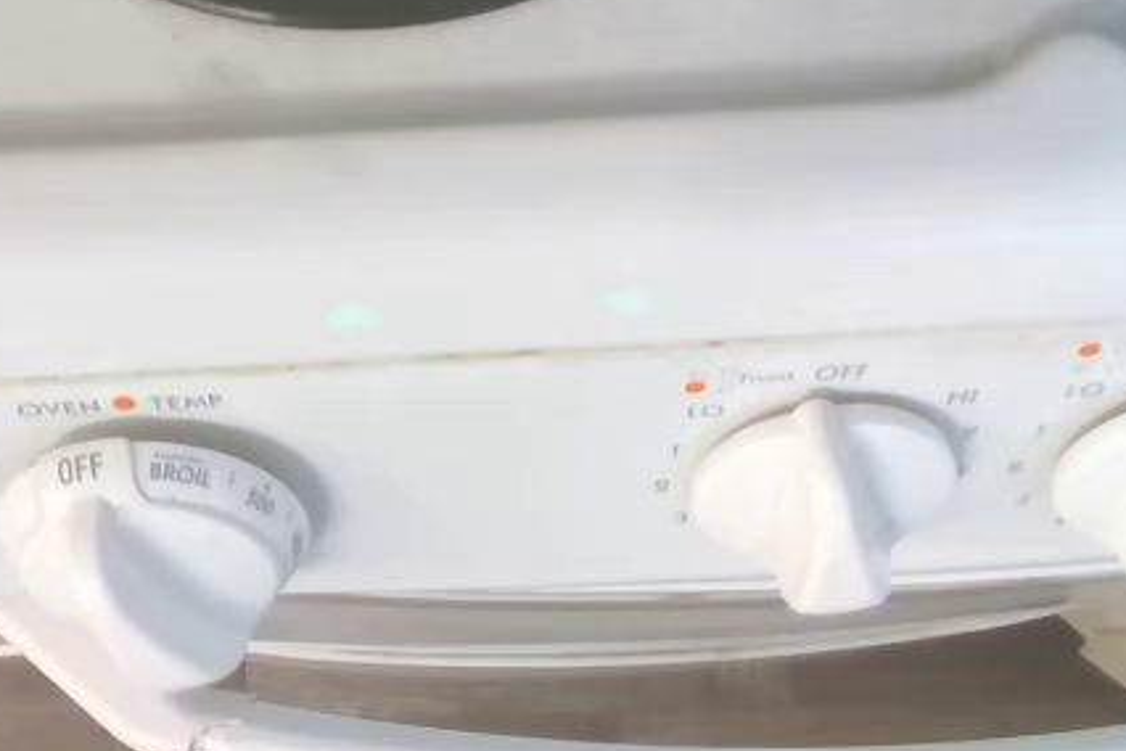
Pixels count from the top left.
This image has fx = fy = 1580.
Q1. Sliding the camera sideways to get the oven knob at column 154, row 540 out of the shot quickest, which way should it move, left or right?
1. right
2. left
A1. 1

Q2. If something struck the burner knob at column 825, row 498 on its left as seen in the photo, would the burner knob at column 825, row 498 move toward the middle or the edge of the frame?
1. the middle
2. the edge
A2. 2

Q3. If the burner knob at column 825, row 498 and the oven knob at column 154, row 540 got mixed up and traded places, where would the oven knob at column 154, row 540 sit relative to the burner knob at column 825, row 498 afterward, left or right?
1. left
2. right
A3. 2

